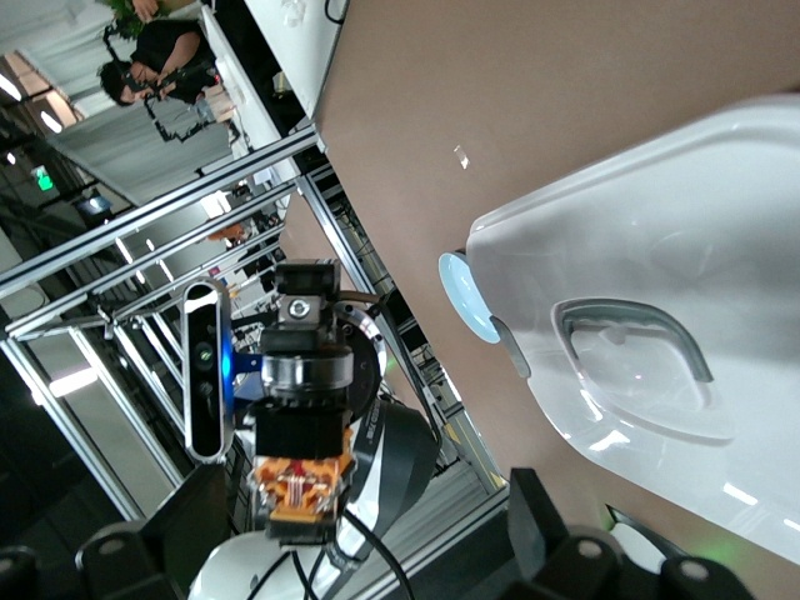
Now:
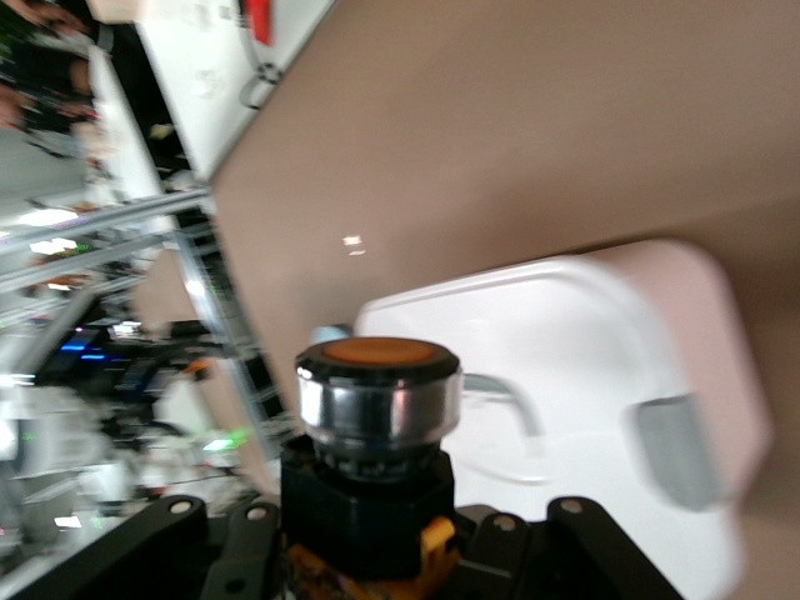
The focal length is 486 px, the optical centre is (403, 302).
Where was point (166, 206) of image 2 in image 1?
[287, 149]
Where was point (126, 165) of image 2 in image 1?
[248, 117]
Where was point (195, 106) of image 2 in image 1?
[287, 38]
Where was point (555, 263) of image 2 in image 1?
[729, 116]
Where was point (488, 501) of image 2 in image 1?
[645, 456]
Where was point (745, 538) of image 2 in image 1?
out of view
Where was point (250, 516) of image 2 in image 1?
on the gripper
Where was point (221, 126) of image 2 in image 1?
[313, 53]
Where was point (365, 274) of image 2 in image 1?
[480, 187]
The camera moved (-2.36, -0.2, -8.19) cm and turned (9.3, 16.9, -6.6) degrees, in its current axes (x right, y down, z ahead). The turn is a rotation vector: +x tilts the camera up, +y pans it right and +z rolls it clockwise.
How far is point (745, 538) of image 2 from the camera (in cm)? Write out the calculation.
In image 1: out of view, so can't triangulate
Depth by eye ≈ 41.3 cm
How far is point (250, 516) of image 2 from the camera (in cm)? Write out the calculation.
In image 1: it moves with the camera, so can't triangulate
Depth by eye ≈ 11.5 cm
